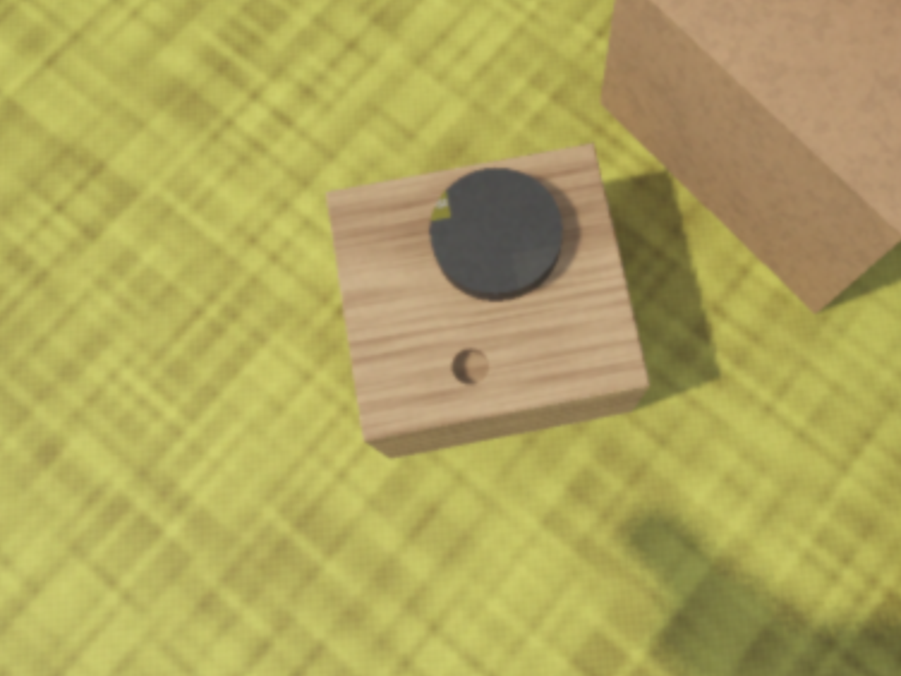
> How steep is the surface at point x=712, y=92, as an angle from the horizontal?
about 90°
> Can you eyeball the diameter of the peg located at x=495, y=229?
about 3.3 centimeters
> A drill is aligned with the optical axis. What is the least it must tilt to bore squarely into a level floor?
about 15°
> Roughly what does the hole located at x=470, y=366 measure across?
about 0.9 centimeters
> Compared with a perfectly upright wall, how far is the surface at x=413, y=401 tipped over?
about 90°
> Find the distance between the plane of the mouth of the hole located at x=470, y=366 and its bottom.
about 0.5 centimeters
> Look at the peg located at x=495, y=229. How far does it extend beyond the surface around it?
about 0.8 centimeters
